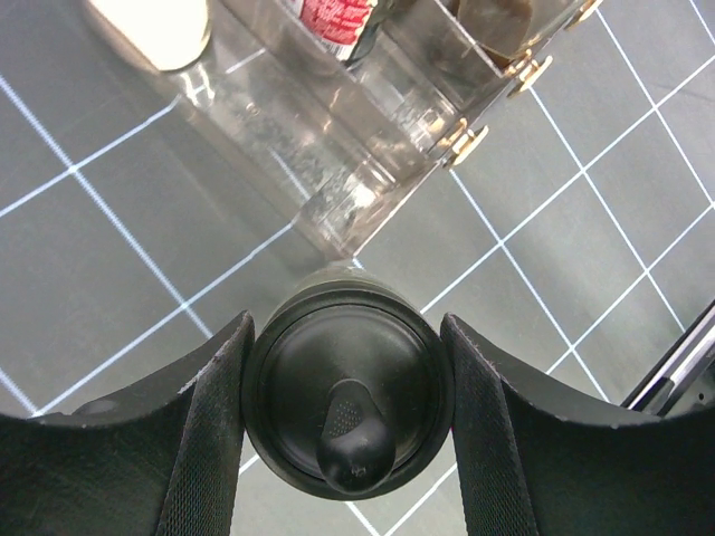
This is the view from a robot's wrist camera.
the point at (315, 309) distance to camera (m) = 0.120
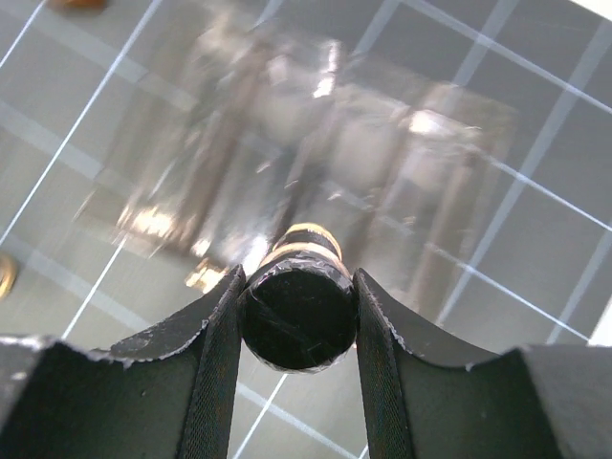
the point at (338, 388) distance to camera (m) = 0.367
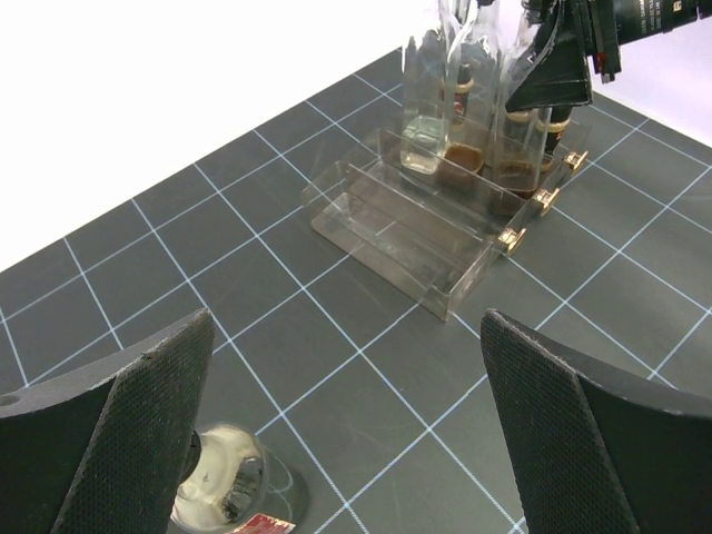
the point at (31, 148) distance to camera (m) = 0.528
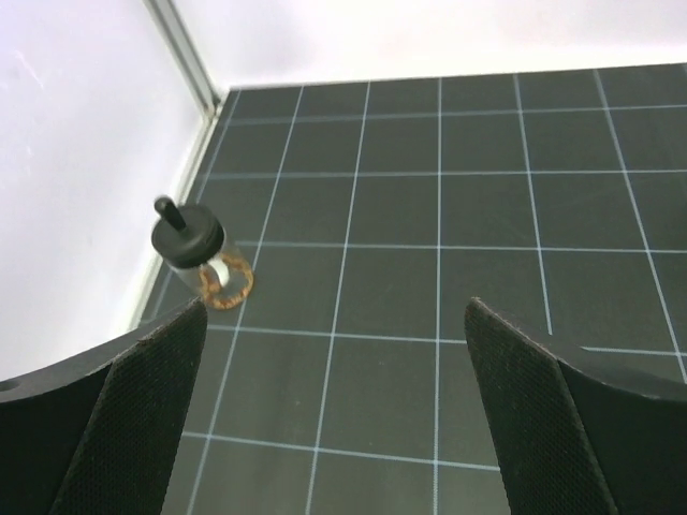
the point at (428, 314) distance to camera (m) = 0.422
